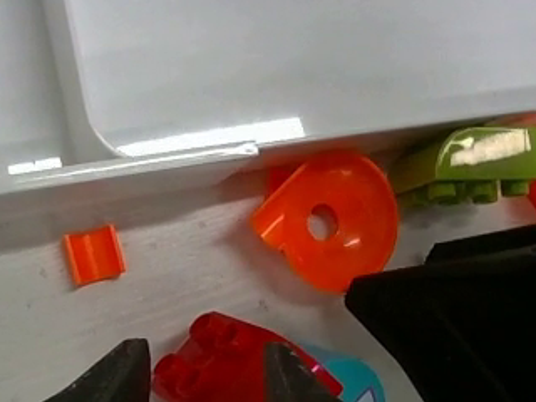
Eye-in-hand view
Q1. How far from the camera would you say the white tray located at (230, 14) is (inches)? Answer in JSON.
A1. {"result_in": 8.9}

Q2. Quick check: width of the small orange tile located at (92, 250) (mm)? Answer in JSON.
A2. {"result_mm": 16}

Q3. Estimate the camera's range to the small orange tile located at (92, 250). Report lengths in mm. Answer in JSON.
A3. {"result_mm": 207}

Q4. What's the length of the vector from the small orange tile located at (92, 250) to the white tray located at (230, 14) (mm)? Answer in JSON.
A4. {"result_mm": 96}

